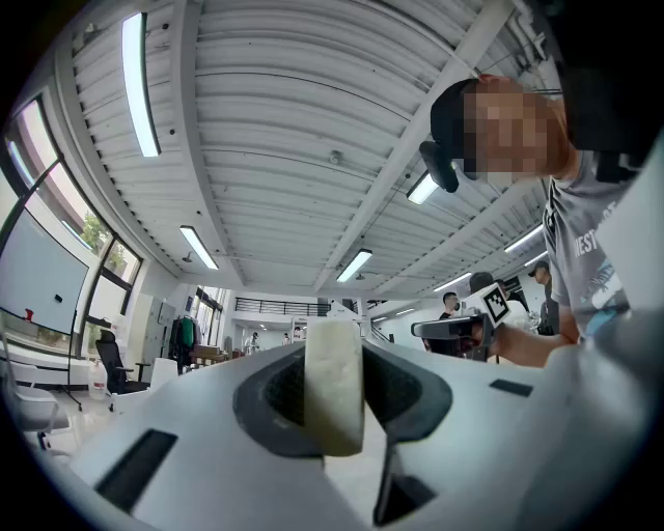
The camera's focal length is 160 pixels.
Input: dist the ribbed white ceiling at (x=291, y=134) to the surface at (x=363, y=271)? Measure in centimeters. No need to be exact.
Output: 310 cm
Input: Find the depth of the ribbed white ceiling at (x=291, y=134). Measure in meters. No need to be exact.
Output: 1.14 m
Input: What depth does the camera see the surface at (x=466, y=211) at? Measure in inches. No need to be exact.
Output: 78 in
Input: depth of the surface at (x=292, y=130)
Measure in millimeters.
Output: 1101 mm
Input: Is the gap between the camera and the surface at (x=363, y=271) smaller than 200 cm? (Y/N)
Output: N
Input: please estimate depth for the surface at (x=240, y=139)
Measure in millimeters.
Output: 1100 mm
